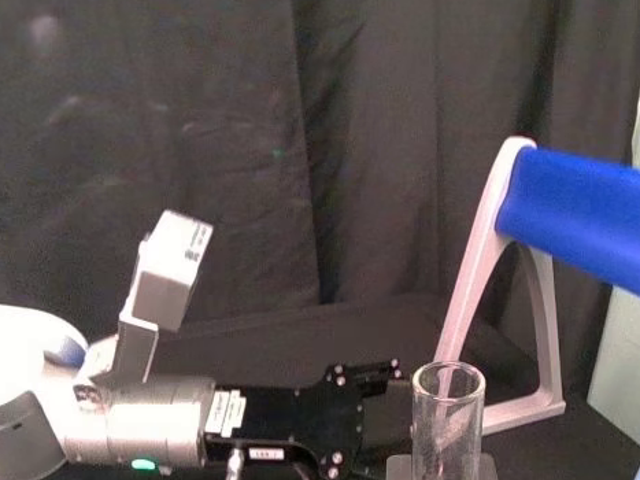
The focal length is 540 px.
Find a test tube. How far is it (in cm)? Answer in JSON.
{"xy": [447, 387], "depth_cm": 13.4}
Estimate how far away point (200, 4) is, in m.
0.612
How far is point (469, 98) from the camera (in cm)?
75.4
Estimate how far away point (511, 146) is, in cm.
42.9
